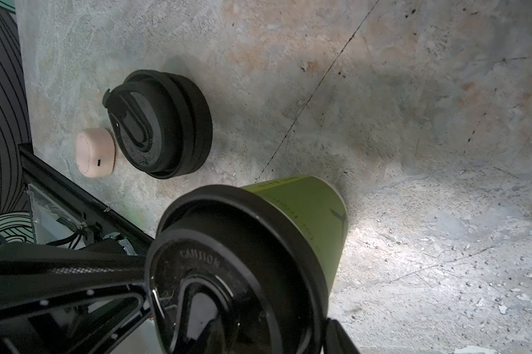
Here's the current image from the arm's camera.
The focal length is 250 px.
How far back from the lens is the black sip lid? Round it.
Looks like 9 centimetres.

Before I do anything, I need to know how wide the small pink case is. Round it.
5 centimetres, roughly.

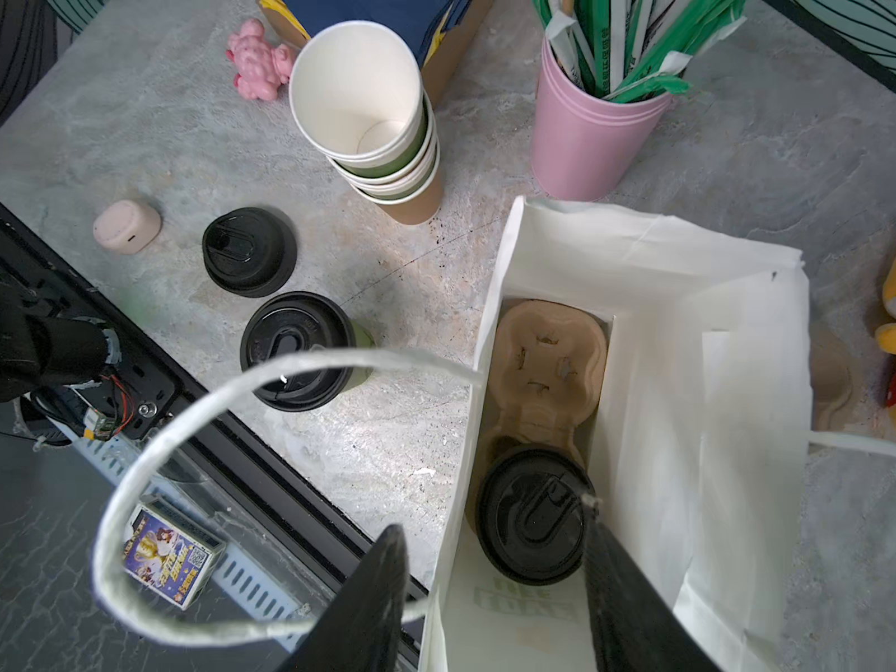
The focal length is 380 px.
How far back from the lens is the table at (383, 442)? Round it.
Looks like 40 centimetres.

